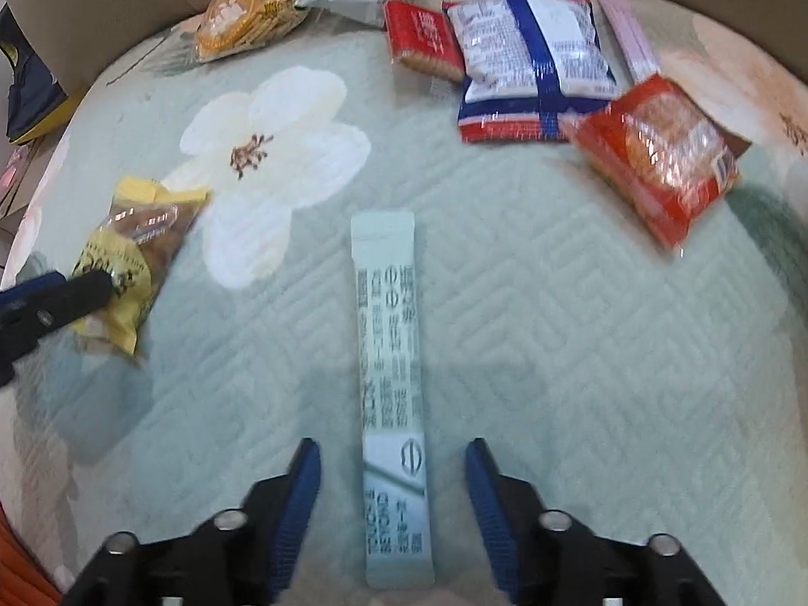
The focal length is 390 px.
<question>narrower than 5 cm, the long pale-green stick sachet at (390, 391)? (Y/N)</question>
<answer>Y</answer>
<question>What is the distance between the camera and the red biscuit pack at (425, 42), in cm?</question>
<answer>about 14.0 cm</answer>
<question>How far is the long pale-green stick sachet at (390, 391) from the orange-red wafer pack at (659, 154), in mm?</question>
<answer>about 147 mm</answer>
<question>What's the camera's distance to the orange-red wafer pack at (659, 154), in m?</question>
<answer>about 0.110 m</answer>
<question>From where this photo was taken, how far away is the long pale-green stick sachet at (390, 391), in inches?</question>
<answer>about 5.5 in</answer>
